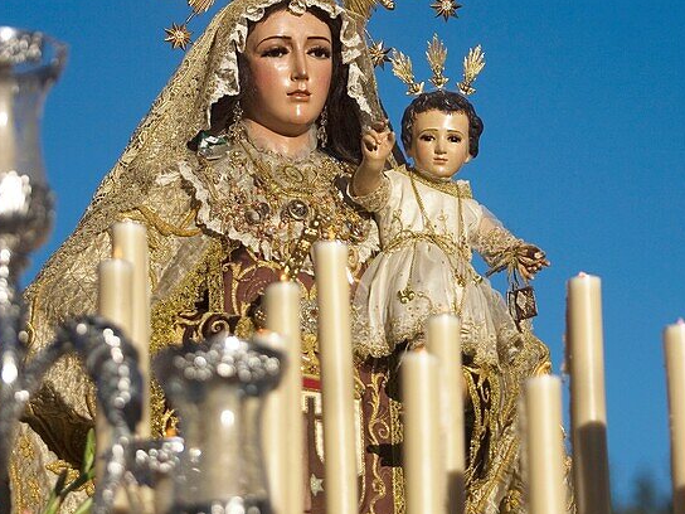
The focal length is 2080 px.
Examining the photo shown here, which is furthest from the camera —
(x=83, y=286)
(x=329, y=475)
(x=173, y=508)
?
(x=83, y=286)

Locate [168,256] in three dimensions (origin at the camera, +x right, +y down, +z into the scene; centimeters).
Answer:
(-36, 0, 426)

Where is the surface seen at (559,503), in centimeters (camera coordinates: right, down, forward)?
(25, 28, 240)

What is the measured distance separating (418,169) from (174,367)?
2.25 meters

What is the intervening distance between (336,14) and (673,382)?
223 cm

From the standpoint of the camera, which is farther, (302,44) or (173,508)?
(302,44)

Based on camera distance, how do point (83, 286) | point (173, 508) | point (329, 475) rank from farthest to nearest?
point (83, 286) → point (329, 475) → point (173, 508)

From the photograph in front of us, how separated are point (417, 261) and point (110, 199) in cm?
71

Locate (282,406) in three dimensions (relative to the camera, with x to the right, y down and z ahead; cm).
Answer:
(-7, 16, 231)

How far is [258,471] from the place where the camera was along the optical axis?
2.04 meters

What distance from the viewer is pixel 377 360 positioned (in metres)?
4.13

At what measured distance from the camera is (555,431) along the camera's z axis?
94.6 inches

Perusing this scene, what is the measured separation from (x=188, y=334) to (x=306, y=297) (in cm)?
26

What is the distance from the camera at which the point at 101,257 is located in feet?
13.5

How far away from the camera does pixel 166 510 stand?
81.4 inches

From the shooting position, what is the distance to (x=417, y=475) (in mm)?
2374

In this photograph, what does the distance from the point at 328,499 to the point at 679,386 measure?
1.46 ft

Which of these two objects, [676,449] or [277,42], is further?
[277,42]

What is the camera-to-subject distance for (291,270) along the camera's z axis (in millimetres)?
4305

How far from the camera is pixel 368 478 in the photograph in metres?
4.13

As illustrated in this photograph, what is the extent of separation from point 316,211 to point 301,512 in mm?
1998

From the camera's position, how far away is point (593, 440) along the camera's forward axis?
99.6 inches
